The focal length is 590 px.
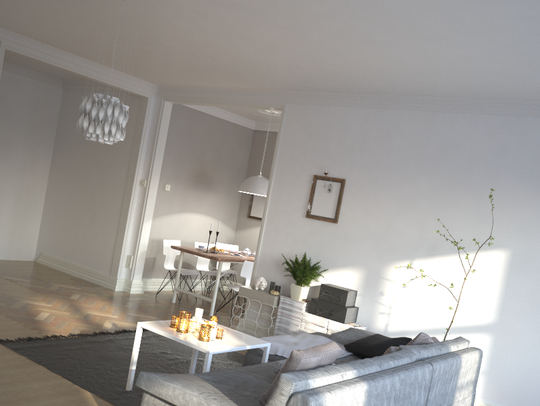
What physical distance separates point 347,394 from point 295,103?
171 inches

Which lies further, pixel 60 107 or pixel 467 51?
pixel 60 107

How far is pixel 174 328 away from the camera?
4.22m

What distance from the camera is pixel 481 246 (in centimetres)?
498

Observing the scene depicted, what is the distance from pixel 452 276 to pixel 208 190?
4.60 m

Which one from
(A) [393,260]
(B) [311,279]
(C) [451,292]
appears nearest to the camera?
(C) [451,292]

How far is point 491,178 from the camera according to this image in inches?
209

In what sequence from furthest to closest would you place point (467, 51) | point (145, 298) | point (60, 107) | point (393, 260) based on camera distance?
point (60, 107)
point (145, 298)
point (393, 260)
point (467, 51)

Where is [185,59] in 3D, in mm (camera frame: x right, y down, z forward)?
(-853, -1439, 6014)

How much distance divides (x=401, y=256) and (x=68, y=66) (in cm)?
433

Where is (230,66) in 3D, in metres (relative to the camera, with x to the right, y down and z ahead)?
(-0.39, -1.35, 5.96)

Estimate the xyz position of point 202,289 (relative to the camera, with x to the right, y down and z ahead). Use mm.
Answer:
(-965, 1232, 8386)

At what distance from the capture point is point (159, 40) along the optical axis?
5.44 metres

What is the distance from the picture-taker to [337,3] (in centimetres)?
367

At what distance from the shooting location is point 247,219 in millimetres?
9614

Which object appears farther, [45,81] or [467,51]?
[45,81]

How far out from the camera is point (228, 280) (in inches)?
382

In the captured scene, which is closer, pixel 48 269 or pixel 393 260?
pixel 393 260

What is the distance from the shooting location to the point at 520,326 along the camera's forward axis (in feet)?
16.4

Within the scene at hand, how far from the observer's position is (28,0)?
494cm

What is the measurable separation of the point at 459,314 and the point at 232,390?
109 inches

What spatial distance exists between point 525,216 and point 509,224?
14cm

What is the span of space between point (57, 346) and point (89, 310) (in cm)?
158
